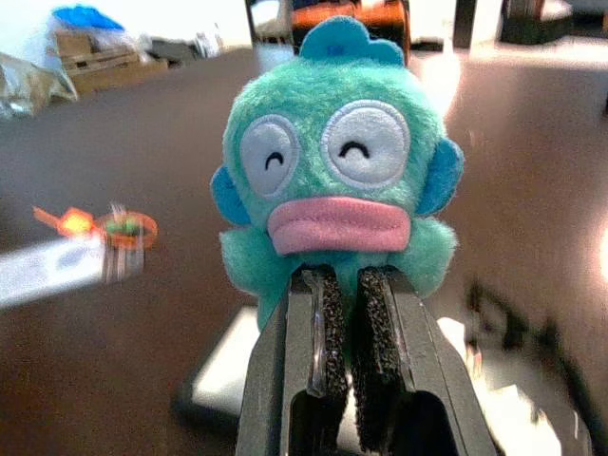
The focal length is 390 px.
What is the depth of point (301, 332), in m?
0.072
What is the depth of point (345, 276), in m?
0.094
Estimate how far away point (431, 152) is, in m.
0.103
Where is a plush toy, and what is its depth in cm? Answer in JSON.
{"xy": [336, 173], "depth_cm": 9.7}
